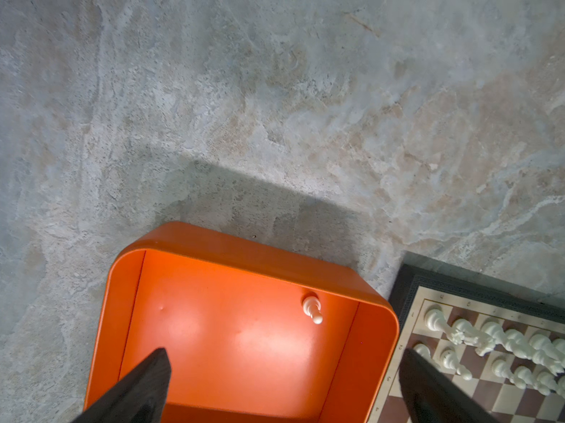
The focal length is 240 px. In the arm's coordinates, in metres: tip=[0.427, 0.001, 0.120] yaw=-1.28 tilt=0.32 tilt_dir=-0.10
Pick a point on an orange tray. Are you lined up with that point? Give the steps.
Orange tray: pixel (206, 293)
Where the gripper would land: (264, 263)
Offset right in the picture: about -0.047 m
Offset up in the picture: about -0.021 m
Picture right, in the arm's axes = (cos(yaw), sin(yaw)) = (cos(-1.28), sin(-1.28)) = (0.287, -0.958)
Picture up, in the arm's axes = (-sin(yaw), cos(yaw)) = (0.958, 0.287)
Move = offset right * picture right + offset up * picture up = -0.047 * (0.287, -0.958) + (-0.021) * (0.958, 0.287) = (-0.034, 0.039) m
New position = tip + move = (0.427, 0.001) + (-0.034, 0.039) = (0.393, 0.040) m
Length of the move = sqrt((-0.034)^2 + 0.039^2) = 0.052 m
Lined up (within 0.02 m)? 0.052 >= 0.02, so no
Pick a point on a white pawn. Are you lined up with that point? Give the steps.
White pawn: pixel (436, 322)
Where the gripper would land: (264, 263)
Offset right in the picture: about 0.147 m
Offset up in the picture: about -0.049 m
Picture right, in the arm's axes = (cos(yaw), sin(yaw)) = (cos(-1.28), sin(-1.28)) = (0.287, -0.958)
Picture up, in the arm's axes = (-sin(yaw), cos(yaw)) = (0.958, 0.287)
Move = offset right * picture right + offset up * picture up = 0.147 * (0.287, -0.958) + (-0.049) * (0.958, 0.287) = (-0.005, -0.155) m
New position = tip + move = (0.427, 0.001) + (-0.005, -0.155) = (0.422, -0.154) m
Length of the move = sqrt((-0.005)^2 + (-0.155)^2) = 0.155 m
Lined up (within 0.02 m)? 0.155 >= 0.02, so no
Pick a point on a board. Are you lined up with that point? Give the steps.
Board: pixel (524, 410)
Where the gripper would land: (264, 263)
Offset right in the picture: about 0.277 m
Offset up in the picture: about -0.163 m
Picture right, in the arm's axes = (cos(yaw), sin(yaw)) = (cos(-1.28), sin(-1.28)) = (0.287, -0.958)
Picture up, in the arm's axes = (-sin(yaw), cos(yaw)) = (0.958, 0.287)
Move = offset right * picture right + offset up * picture up = 0.277 * (0.287, -0.958) + (-0.163) * (0.958, 0.287) = (-0.077, -0.312) m
New position = tip + move = (0.427, 0.001) + (-0.077, -0.312) = (0.350, -0.311) m
Length of the move = sqrt((-0.077)^2 + (-0.312)^2) = 0.321 m
Lined up (within 0.02 m)? 0.321 >= 0.02, so no
